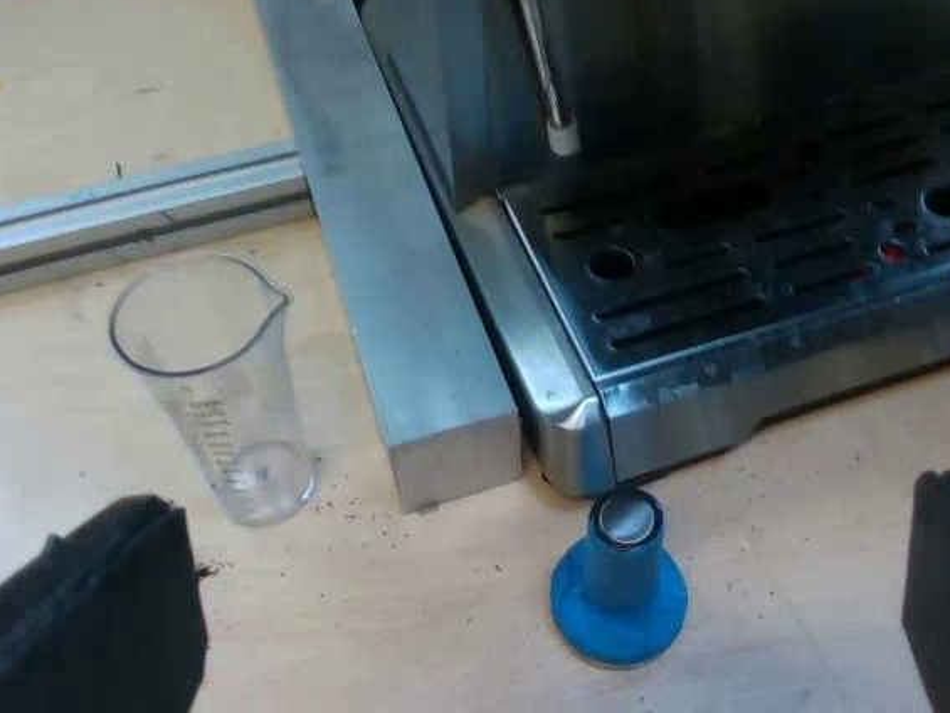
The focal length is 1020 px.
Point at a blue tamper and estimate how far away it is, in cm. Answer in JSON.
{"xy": [617, 592], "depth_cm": 34.4}
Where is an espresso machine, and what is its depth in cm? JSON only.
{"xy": [779, 285], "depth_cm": 40.4}
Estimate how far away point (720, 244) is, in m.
0.419
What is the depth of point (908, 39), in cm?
46.5
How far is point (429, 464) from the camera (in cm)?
38.5
